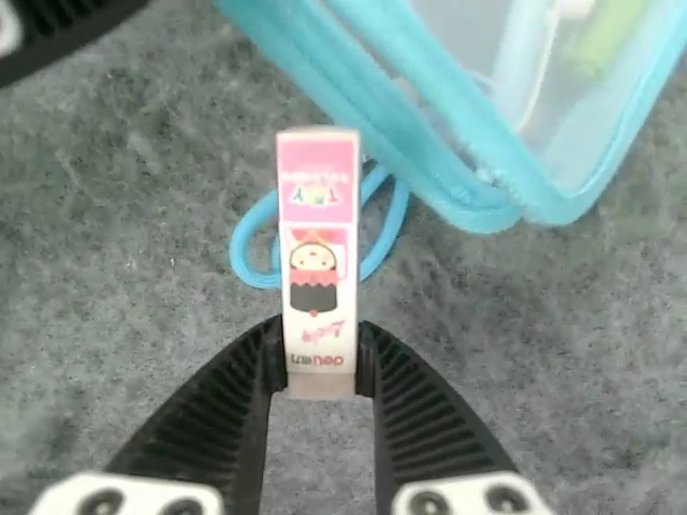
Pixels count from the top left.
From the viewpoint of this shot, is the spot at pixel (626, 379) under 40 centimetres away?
yes
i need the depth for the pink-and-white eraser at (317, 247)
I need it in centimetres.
11.2
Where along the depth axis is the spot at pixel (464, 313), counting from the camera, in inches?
7.5
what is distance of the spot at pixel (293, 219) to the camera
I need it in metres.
0.110
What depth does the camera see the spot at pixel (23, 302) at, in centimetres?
17.9
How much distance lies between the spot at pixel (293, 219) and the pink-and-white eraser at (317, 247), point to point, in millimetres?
8
